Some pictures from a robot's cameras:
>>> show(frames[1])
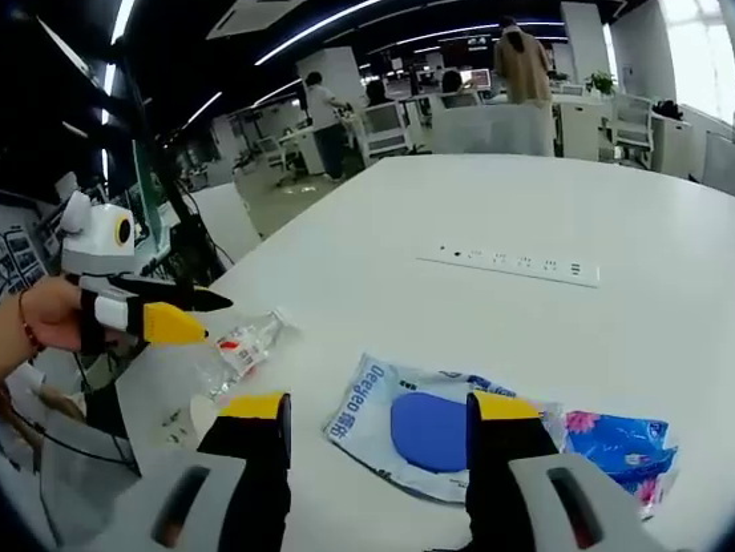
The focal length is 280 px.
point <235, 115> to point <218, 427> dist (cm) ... 592
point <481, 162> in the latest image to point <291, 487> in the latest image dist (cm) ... 91
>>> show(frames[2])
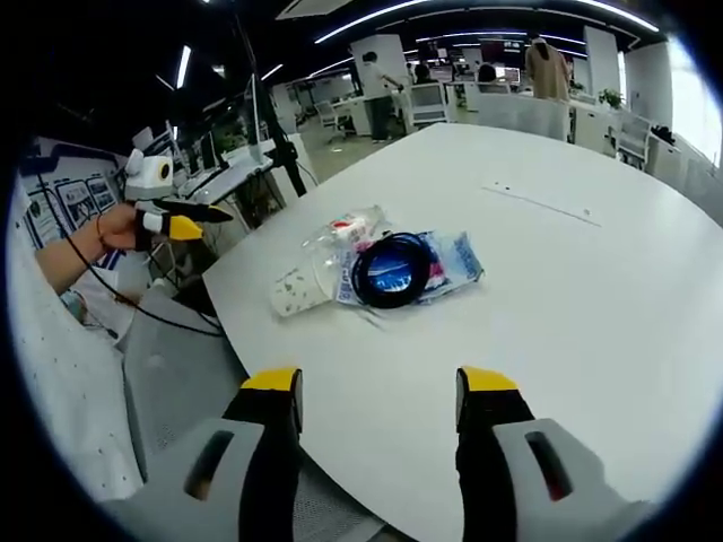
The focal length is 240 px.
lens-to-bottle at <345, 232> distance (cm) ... 39
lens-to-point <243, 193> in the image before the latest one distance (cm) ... 431
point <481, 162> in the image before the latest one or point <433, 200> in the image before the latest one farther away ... point <481, 162> in the image before the latest one
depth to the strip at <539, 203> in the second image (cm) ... 40
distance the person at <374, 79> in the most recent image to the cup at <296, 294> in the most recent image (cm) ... 380
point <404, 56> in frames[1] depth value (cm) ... 259
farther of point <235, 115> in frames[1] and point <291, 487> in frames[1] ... point <235, 115> in frames[1]
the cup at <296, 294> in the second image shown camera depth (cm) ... 31
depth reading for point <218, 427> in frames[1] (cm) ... 7
